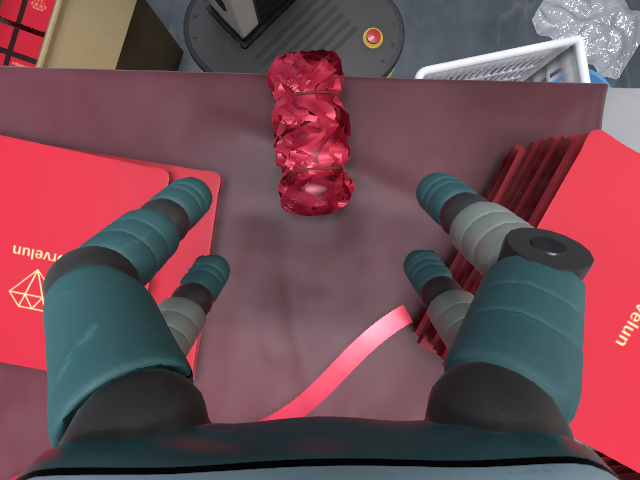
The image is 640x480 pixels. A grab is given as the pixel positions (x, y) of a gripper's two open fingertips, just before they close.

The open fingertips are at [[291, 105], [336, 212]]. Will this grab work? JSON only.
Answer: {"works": false, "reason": "finger_hits_object"}

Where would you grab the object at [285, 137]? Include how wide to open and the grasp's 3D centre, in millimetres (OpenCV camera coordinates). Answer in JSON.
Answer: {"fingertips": [[260, 145], [365, 136]], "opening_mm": 74, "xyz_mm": [-5, -69, 206]}

